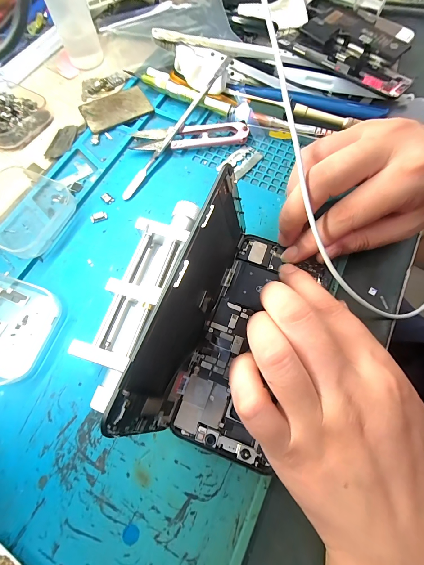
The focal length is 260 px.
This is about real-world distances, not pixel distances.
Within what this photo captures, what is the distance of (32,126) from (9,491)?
0.924ft

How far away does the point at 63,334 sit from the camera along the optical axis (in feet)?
0.585

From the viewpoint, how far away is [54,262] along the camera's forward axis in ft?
0.642

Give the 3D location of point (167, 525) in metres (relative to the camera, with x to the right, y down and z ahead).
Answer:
(-0.024, 0.132, 0.142)

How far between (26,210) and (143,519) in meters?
0.224

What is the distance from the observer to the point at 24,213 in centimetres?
20.4

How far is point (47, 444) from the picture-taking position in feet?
0.513

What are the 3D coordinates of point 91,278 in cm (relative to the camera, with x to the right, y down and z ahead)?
(-8.8, -0.3, 19.2)

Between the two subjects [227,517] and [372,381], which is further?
[227,517]

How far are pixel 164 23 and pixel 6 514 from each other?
1.425 ft

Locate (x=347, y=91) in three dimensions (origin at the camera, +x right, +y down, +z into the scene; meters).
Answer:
(0.131, -0.185, 0.254)

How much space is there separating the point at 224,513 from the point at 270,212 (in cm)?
20.0

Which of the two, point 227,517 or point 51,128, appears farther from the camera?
point 51,128

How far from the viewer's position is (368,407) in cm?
11.7

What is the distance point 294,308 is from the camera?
12.6 cm

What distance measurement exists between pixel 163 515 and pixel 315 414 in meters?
0.103

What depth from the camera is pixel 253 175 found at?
0.742 feet

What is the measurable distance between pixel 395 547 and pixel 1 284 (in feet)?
0.858

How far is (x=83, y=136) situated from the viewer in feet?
0.766

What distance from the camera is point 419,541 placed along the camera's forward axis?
4.50 inches

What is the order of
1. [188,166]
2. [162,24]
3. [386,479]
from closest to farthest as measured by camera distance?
[386,479] → [188,166] → [162,24]

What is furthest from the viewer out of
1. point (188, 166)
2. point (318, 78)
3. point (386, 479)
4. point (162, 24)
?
point (162, 24)

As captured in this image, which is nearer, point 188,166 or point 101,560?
point 101,560
